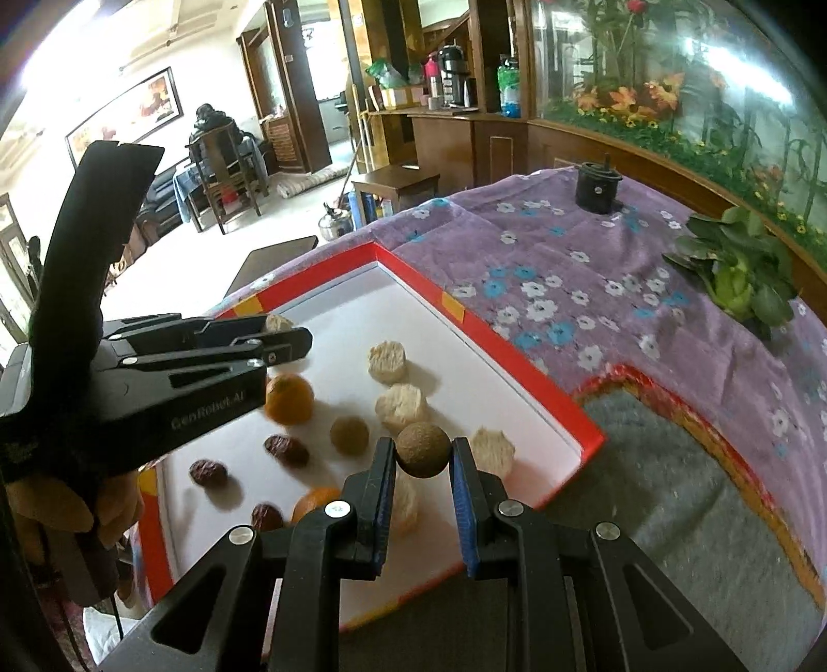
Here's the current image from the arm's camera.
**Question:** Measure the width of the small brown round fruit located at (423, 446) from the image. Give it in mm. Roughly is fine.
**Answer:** 19 millimetres

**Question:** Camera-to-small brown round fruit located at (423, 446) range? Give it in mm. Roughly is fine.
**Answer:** 109 millimetres

